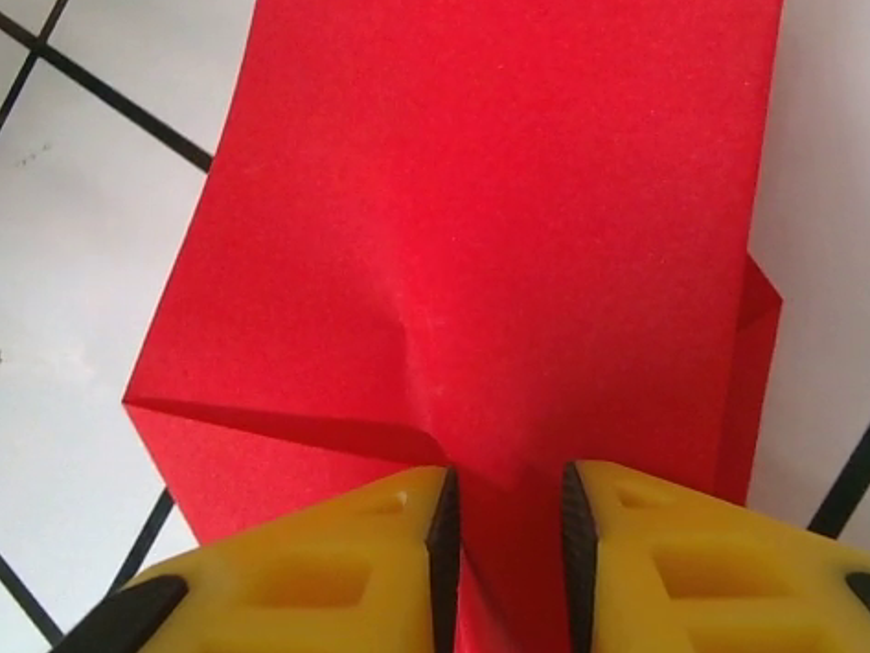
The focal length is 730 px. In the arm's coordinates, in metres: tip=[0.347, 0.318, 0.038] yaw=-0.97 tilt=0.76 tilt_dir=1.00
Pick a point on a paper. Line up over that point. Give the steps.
Paper: pixel (497, 155)
Spot straight below the gripper: (523, 497)
Gap right in the image ≈ -0.001 m
Gap up in the image ≈ 0.047 m
Image right, in the arm's axes = (cos(yaw), sin(yaw)) = (cos(-0.97), sin(-0.97)) = (0.565, -0.825)
Image up, in the arm's axes = (-sin(yaw), cos(yaw)) = (0.825, 0.565)
Move = gap right · image right + gap up · image up = -0.001 · (0.565, -0.825) + 0.047 · (0.825, 0.565) = (0.038, 0.027) m
Goal = tip + move = (0.347, 0.318) + (0.038, 0.027) = (0.385, 0.345) m
Distance to move = √(0.038² + 0.027²) = 0.047 m
Lined up before moving (within 0.02 m)? 0.047 ≥ 0.02, so no
